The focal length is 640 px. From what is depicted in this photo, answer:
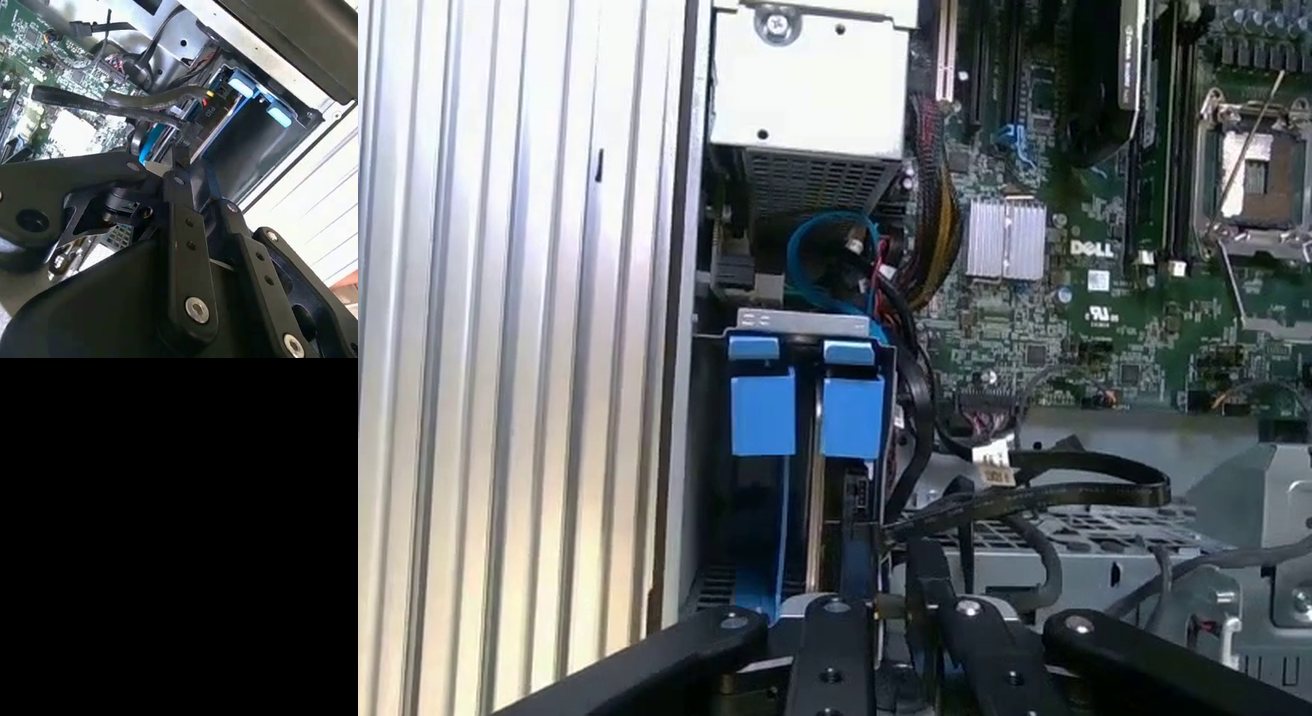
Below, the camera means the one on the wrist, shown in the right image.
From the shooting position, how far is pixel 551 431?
35.5 centimetres

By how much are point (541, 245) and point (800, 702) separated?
33.5 cm

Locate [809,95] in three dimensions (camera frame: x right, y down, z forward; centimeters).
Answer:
(-0.8, -8.4, 20.4)

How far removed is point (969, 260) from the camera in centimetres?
35.1

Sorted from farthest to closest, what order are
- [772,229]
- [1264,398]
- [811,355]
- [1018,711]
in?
1. [1264,398]
2. [772,229]
3. [811,355]
4. [1018,711]

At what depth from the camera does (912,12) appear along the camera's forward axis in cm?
20.7

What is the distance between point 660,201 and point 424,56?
0.15m

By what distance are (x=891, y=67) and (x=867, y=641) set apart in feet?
0.58

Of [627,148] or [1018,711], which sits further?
[627,148]

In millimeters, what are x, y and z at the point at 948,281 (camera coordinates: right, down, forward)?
(64, -43, 356)

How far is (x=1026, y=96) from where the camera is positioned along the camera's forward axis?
360mm

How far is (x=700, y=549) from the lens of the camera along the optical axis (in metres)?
0.29

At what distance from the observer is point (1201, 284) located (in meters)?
0.37

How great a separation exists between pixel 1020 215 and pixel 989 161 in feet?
0.12

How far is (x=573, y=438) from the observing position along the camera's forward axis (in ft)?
1.17

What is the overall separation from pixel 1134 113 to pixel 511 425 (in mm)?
359

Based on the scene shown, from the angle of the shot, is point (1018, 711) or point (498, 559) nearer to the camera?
point (1018, 711)

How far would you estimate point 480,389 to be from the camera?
1.154ft

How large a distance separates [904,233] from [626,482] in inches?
8.24

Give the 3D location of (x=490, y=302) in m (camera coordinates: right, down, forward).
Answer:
(-0.192, -0.031, 0.352)

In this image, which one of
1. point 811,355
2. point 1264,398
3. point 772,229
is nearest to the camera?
point 811,355

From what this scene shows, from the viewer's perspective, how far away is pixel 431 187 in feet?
1.15

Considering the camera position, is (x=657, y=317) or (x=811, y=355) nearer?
(x=811, y=355)
